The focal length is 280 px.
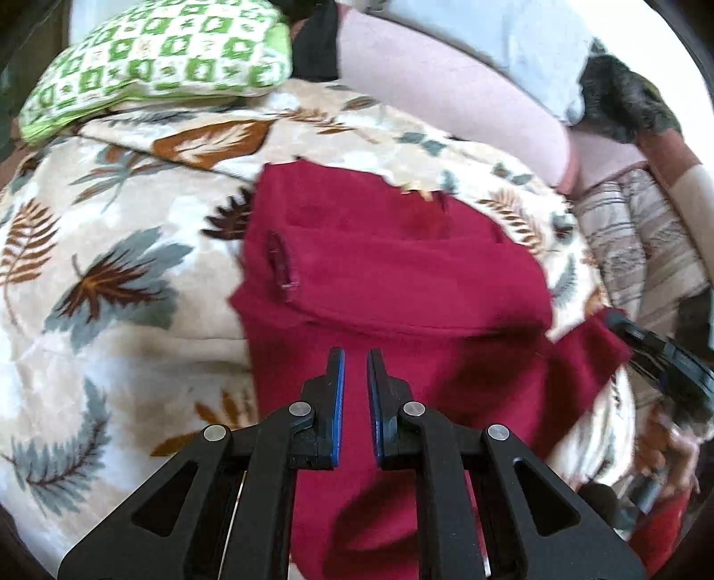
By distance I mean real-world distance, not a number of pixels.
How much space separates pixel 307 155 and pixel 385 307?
236mm

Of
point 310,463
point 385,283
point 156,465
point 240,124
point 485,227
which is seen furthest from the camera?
point 485,227

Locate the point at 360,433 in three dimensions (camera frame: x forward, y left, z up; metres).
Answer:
(0.193, -0.005, -0.109)

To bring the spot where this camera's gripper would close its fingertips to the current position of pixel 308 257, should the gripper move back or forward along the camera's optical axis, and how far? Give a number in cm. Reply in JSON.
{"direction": "forward", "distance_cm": 7.1}

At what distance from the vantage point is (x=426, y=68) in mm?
382

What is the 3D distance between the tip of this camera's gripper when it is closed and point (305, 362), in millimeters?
82

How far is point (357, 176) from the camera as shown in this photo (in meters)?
0.317

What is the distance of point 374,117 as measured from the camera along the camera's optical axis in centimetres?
42.7

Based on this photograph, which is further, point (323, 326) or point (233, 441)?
point (323, 326)

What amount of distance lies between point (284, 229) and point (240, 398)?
0.439ft

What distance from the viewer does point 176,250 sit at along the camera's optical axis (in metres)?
0.214

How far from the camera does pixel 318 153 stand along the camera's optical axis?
0.332 m

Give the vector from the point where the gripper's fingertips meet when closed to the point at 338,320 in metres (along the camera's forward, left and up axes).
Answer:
(0.064, 0.010, 0.015)

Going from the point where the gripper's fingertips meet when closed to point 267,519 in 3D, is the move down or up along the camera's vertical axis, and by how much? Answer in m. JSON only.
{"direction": "down", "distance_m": 0.017}

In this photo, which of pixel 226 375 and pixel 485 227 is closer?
pixel 226 375

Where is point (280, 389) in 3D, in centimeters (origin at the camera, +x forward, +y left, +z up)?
(18.8, 5.3, -7.1)

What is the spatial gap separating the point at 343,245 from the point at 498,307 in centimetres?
18.6

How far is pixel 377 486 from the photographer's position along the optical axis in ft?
0.580

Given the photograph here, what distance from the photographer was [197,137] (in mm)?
273

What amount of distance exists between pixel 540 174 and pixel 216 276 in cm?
71.2

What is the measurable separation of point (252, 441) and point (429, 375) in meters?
0.190

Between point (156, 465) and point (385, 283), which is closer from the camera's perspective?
point (156, 465)

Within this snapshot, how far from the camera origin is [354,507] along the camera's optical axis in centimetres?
16.4

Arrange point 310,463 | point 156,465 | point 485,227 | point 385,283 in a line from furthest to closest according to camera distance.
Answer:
point 485,227, point 385,283, point 156,465, point 310,463

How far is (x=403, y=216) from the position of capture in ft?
1.037

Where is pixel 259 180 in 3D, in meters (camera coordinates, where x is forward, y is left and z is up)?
(0.241, 0.091, 0.109)

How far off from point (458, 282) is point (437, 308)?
49 mm
